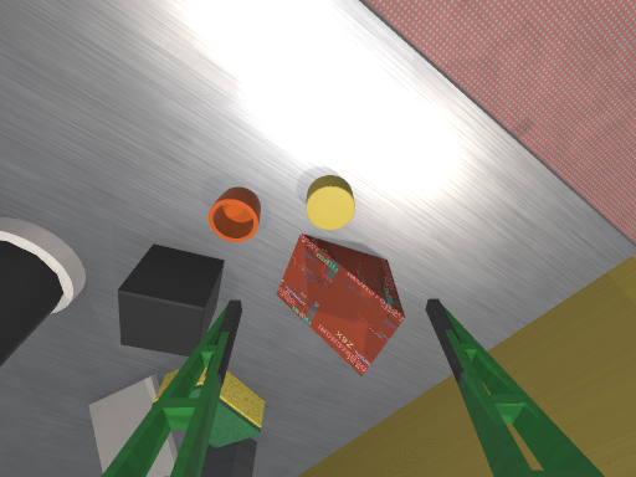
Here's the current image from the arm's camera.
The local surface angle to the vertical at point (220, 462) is 0°.
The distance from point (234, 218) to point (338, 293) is 4 inches.
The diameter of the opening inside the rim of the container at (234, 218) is 1 inch.
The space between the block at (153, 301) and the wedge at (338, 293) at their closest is 2 inches.
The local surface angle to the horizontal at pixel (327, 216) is 0°.
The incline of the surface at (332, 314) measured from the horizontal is 40°.
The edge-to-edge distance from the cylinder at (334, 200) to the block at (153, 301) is 3 inches.
